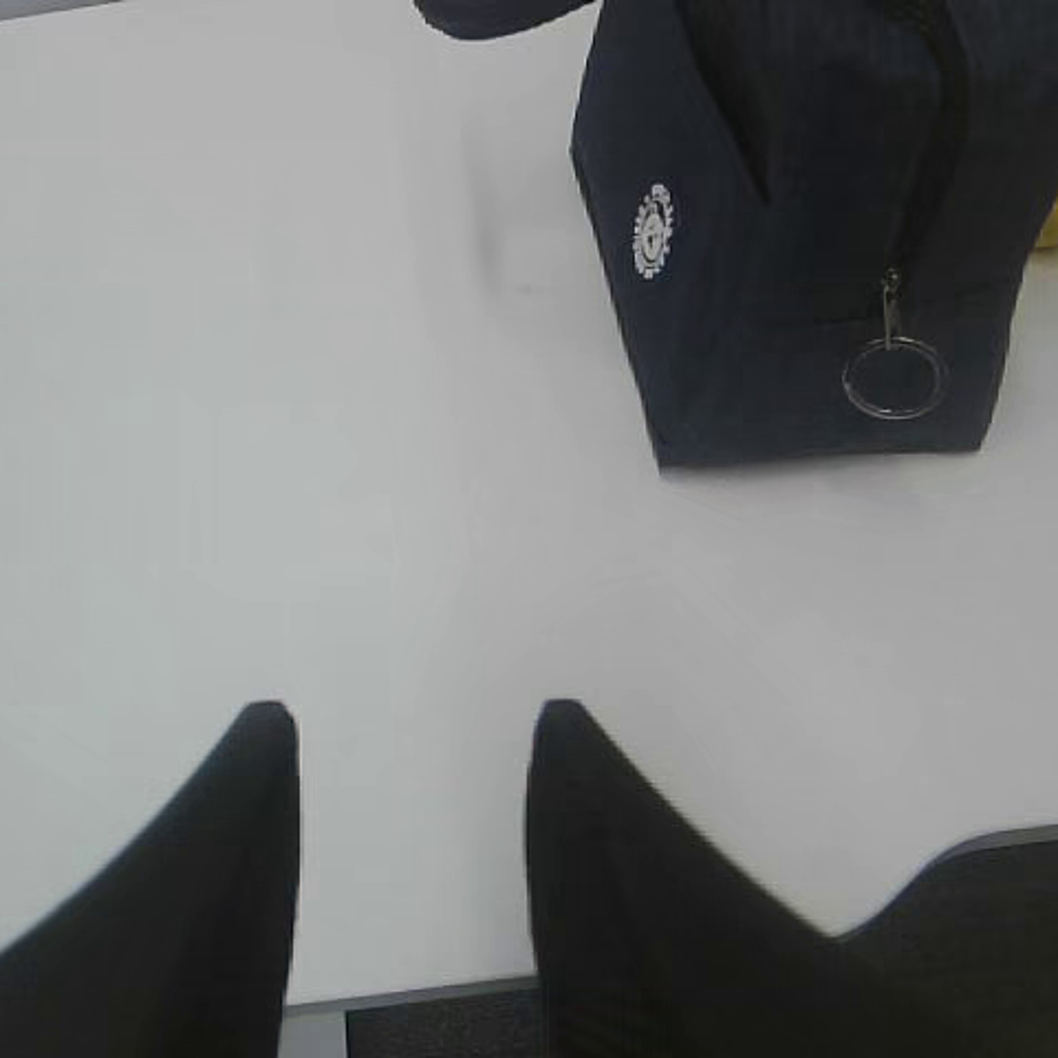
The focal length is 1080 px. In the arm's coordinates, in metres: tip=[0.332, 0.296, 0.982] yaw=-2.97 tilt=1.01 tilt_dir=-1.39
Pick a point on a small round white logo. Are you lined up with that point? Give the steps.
Small round white logo: pixel (653, 232)
Where the gripper would land if lowered vertically: below the image
Offset right in the image ≈ 0.075 m
Offset up in the image ≈ 0.228 m
Image right, in the arm's axes = (cos(yaw), sin(yaw)) = (cos(-2.97), sin(-2.97)) = (-0.985, -0.171)
Image up, in the arm's axes = (-sin(yaw), cos(yaw)) = (0.171, -0.985)
Move = offset right · image right + offset up · image up = 0.075 · (-0.985, -0.171) + 0.228 · (0.171, -0.985) = (-0.035, -0.237) m
New position = tip + move = (0.332, 0.296) + (-0.035, -0.237) = (0.297, 0.059) m
Distance to move = √((-0.035)² + (-0.237)²) = 0.240 m
Lined up (within 0.02 m)? 0.240 ≥ 0.02, so no
